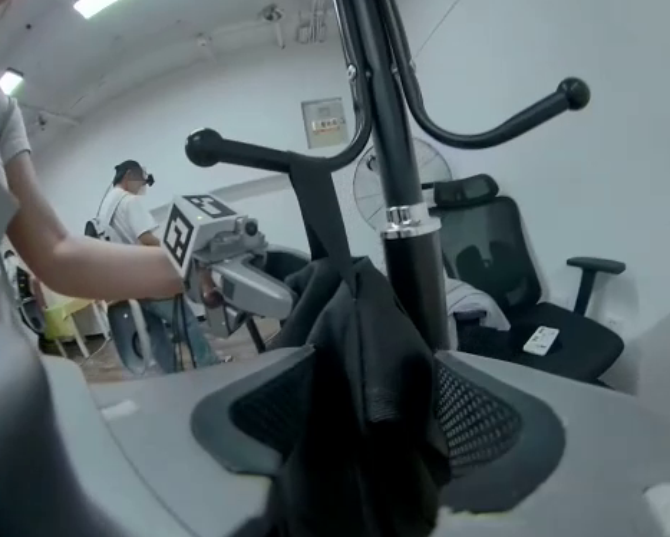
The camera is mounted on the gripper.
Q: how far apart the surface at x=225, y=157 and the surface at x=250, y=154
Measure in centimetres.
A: around 1.4 cm
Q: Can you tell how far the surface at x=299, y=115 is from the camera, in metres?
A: around 2.005 m
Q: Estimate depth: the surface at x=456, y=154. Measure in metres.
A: around 1.131 m
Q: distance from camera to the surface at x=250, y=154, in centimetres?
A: around 11.3 cm
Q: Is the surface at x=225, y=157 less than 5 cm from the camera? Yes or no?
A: no
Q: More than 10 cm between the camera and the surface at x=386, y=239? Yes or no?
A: yes
